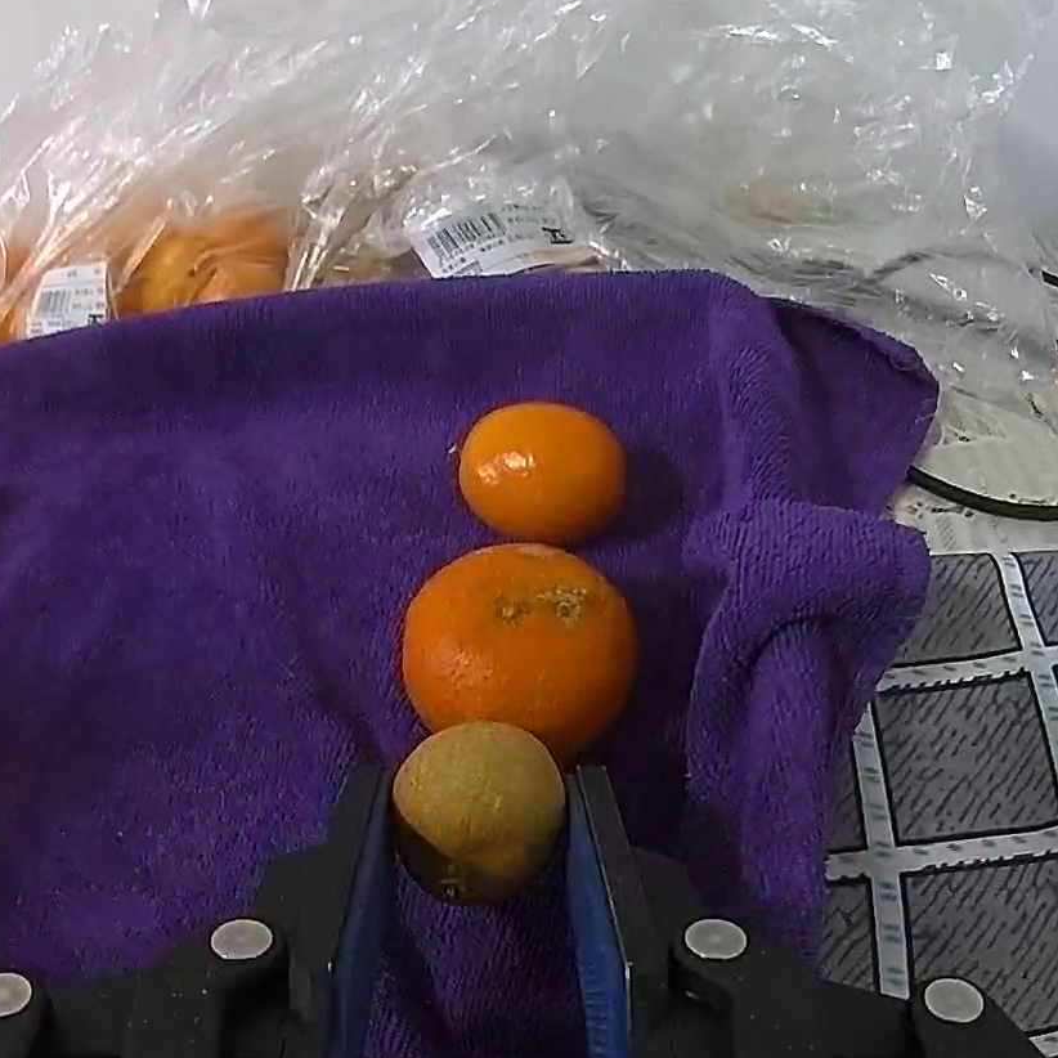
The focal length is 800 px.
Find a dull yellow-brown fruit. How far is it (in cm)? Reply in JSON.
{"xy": [479, 789], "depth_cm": 10.6}
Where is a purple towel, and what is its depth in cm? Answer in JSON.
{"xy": [58, 760], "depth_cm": 15.9}
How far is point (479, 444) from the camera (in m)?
0.169
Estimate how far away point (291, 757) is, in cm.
15.1
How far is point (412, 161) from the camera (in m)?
0.245
